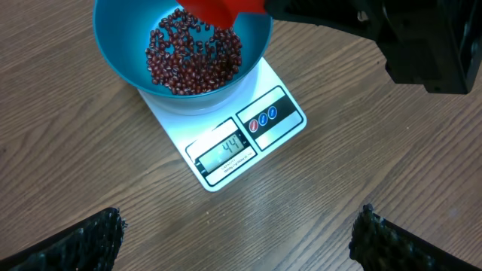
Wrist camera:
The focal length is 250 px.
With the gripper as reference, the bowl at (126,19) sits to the left.
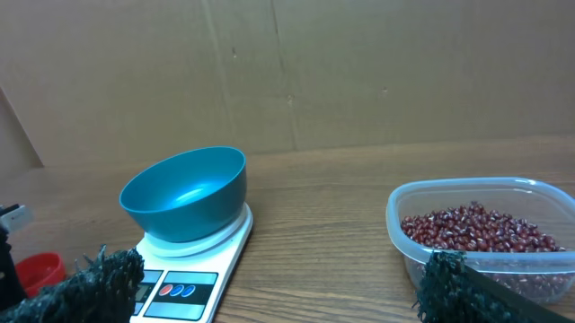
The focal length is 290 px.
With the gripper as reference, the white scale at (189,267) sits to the left.
